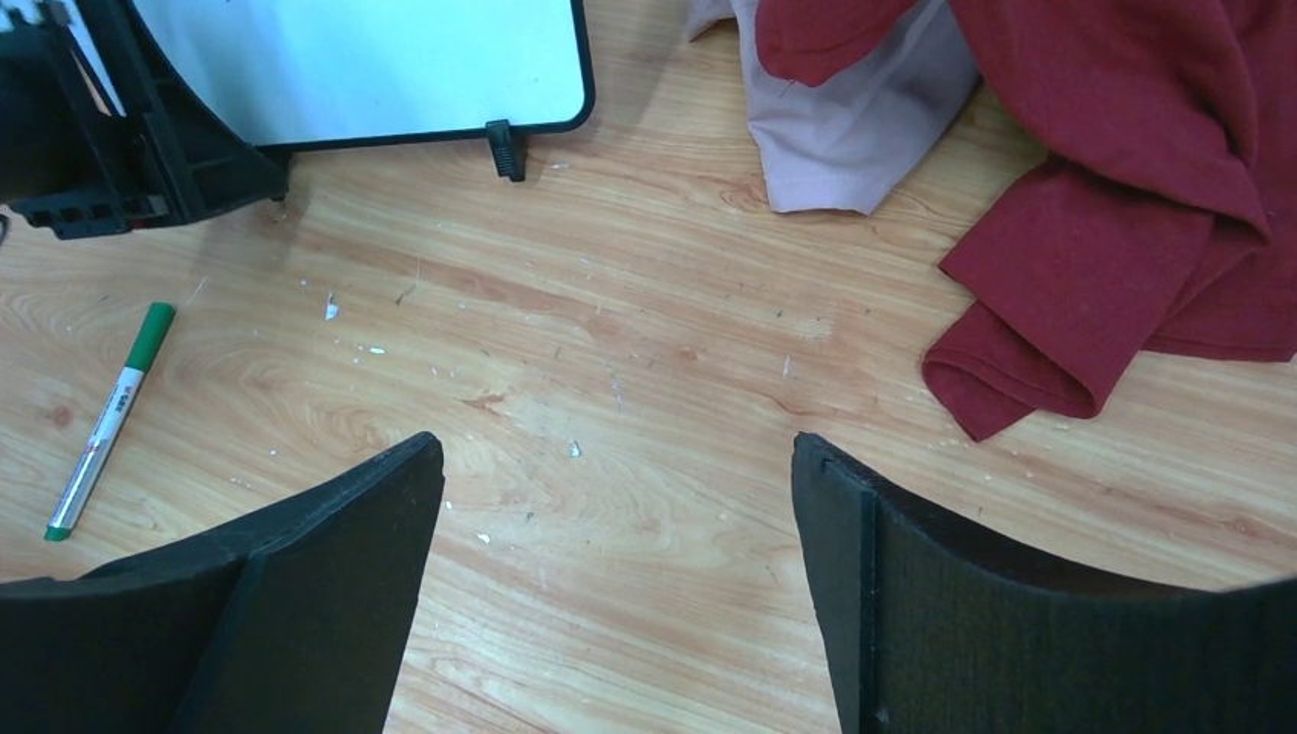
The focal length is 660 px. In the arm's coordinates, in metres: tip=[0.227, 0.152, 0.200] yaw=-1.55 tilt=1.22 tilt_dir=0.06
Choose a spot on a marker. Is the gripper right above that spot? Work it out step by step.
Marker: pixel (159, 314)
Spot straight below the gripper: (679, 534)
Gap right in the picture ≈ -0.308 m
Gap up in the picture ≈ 0.129 m
Picture right, in the arm's axes = (cos(yaw), sin(yaw)) = (cos(-1.55), sin(-1.55)) = (0.021, -1.000)
Picture up, in the arm's axes = (-sin(yaw), cos(yaw)) = (1.000, 0.021)
Move = gap right × picture right + gap up × picture up = -0.308 × (0.021, -1.000) + 0.129 × (1.000, 0.021) = (0.123, 0.311) m
Target = tip + move = (0.227, 0.152) + (0.123, 0.311) = (0.350, 0.463) m
Distance to move = √(0.123² + 0.311²) = 0.334 m
Lined up (within 0.02 m)? 0.334 ≥ 0.02, so no
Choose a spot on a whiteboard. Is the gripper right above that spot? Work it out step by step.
Whiteboard: pixel (317, 72)
Spot straight below the gripper: (679, 534)
Gap right in the picture ≈ -0.193 m
Gap up in the picture ≈ 0.246 m
Picture right, in the arm's axes = (cos(yaw), sin(yaw)) = (cos(-1.55), sin(-1.55)) = (0.021, -1.000)
Picture up, in the arm's axes = (-sin(yaw), cos(yaw)) = (1.000, 0.021)
Move = gap right × picture right + gap up × picture up = -0.193 × (0.021, -1.000) + 0.246 × (1.000, 0.021) = (0.242, 0.198) m
Target = tip + move = (0.227, 0.152) + (0.242, 0.198) = (0.469, 0.350) m
Distance to move = √(0.242² + 0.198²) = 0.313 m
Lined up (within 0.02 m)? 0.313 ≥ 0.02, so no
